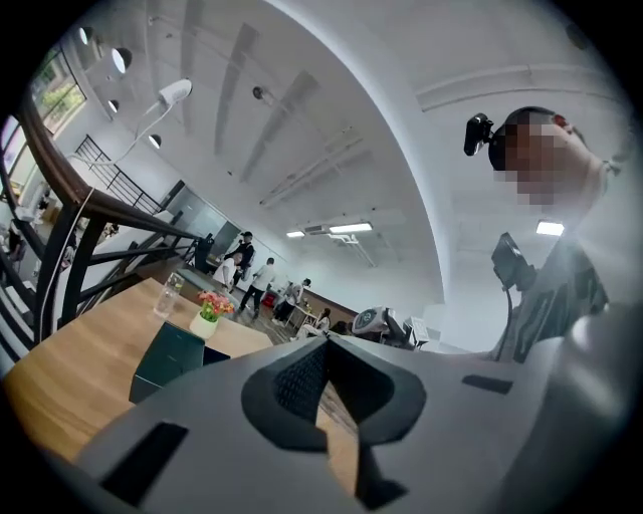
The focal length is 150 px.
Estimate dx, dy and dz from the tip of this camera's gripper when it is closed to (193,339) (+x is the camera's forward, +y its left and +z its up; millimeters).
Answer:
(222, 391, -181)

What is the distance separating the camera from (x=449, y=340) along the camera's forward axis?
199.7 cm

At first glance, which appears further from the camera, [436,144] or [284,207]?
[284,207]

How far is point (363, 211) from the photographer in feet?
10.94

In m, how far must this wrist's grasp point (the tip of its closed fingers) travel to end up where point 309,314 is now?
4.50

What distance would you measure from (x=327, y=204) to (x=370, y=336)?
384.7 centimetres

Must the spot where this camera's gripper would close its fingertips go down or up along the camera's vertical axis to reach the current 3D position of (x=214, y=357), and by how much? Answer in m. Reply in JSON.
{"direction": "down", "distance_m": 0.254}

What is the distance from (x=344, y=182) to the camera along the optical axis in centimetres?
289.6

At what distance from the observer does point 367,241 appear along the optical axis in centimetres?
402.1

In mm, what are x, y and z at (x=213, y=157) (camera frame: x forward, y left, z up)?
(4321, 4172, 3890)

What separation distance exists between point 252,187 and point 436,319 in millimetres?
6622

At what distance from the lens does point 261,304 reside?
5.43m

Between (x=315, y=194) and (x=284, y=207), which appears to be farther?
(x=284, y=207)

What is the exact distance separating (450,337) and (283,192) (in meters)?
5.19

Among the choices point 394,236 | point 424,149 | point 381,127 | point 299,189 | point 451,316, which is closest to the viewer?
point 381,127

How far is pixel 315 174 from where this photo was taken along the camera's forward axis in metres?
2.99

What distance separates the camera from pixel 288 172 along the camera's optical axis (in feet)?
11.51

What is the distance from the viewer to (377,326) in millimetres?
308

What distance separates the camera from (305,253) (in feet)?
20.34

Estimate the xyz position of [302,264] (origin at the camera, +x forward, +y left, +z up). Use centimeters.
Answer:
(626.0, 88.4, -19.4)

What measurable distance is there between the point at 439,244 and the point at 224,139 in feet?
18.86

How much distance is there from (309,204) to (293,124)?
2.16 m

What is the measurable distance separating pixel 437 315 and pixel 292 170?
14.360ft

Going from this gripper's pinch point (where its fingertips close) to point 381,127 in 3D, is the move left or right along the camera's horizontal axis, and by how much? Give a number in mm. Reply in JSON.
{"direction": "right", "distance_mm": 337}

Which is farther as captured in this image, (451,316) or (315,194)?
(315,194)

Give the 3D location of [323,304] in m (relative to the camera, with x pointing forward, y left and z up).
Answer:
(4.549, 0.036, -1.379)

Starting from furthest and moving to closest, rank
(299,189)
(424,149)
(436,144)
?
(299,189) > (436,144) > (424,149)
